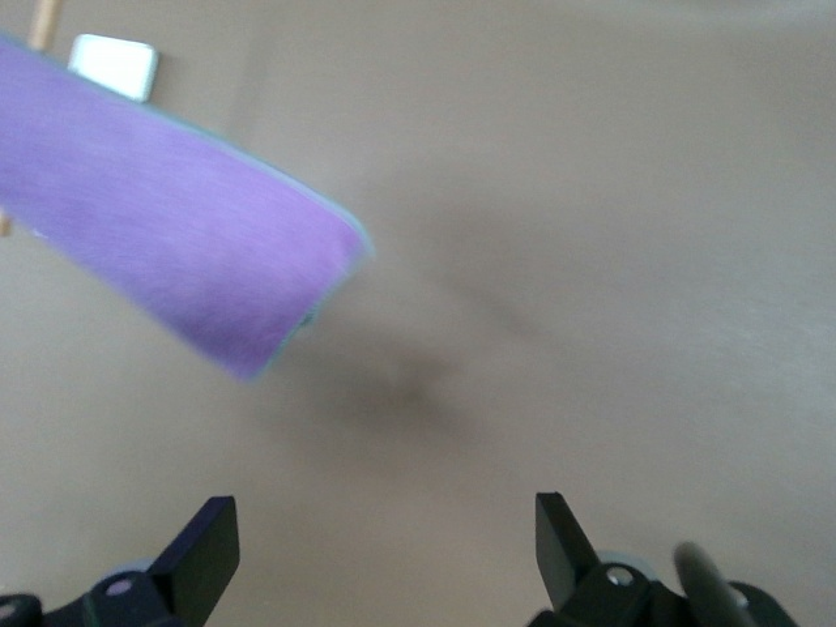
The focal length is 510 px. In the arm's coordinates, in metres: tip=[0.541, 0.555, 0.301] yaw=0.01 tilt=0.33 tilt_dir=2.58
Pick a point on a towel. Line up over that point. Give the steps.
Towel: pixel (170, 248)
Where the gripper would land: (498, 401)
Offset right in the image: about -0.105 m
Offset up in the image: about 0.093 m
Image right, in the arm's axes = (cos(yaw), sin(yaw)) = (cos(0.01), sin(0.01)) = (1.000, 0.010)
Image up, in the arm's axes = (-sin(yaw), cos(yaw)) = (-0.010, 1.000)
Move = offset right * image right + offset up * image up = -0.105 * (1.000, 0.010) + 0.093 * (-0.010, 1.000) = (-0.106, 0.092) m
Goal = tip + move = (0.541, 0.555) + (-0.106, 0.092) = (0.435, 0.647) m
Distance to move = sqrt((-0.106)^2 + 0.092^2) = 0.140 m
Lined up before moving (within 0.02 m)? 0.140 >= 0.02, so no
